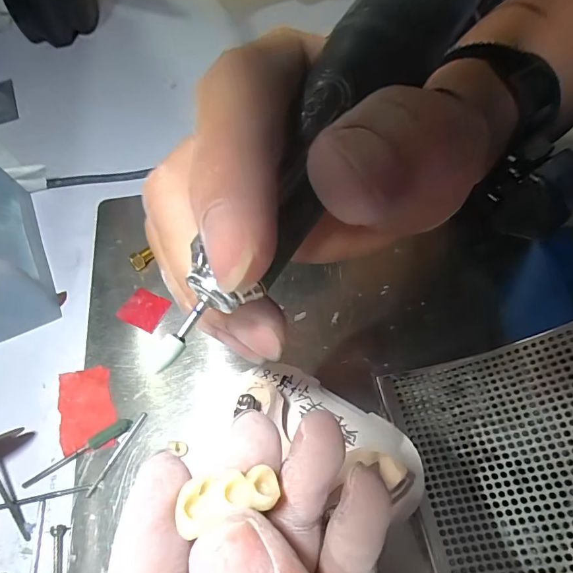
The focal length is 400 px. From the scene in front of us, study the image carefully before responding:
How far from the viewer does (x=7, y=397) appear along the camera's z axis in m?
0.200

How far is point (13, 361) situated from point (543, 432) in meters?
0.263

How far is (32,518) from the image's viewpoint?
0.167 m

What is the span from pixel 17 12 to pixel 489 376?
18.05 inches

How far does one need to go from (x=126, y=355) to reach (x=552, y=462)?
204 mm

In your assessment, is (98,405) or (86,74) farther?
(86,74)

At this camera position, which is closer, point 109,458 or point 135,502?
point 135,502

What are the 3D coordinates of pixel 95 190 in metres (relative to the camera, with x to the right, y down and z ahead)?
(-0.133, -0.064, 0.278)

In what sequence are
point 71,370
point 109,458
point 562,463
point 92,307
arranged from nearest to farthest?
point 562,463, point 109,458, point 71,370, point 92,307

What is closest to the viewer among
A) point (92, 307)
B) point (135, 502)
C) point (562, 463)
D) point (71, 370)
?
point (135, 502)

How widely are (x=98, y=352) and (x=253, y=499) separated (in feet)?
0.528

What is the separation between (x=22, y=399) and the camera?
0.199 metres

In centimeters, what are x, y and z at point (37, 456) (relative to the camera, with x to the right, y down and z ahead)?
(-12.1, 8.4, 18.3)

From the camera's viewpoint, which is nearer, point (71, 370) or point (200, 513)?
point (200, 513)

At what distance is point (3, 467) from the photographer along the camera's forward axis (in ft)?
0.587

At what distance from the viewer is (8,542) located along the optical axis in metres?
0.162

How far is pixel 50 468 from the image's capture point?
0.179m

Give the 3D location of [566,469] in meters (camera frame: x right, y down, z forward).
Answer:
(0.111, 0.075, 0.160)

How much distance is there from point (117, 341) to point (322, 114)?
0.565ft

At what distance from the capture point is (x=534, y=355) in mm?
182

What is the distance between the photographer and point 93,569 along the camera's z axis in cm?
15.7

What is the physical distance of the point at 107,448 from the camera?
0.183 metres

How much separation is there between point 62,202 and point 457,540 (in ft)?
0.973
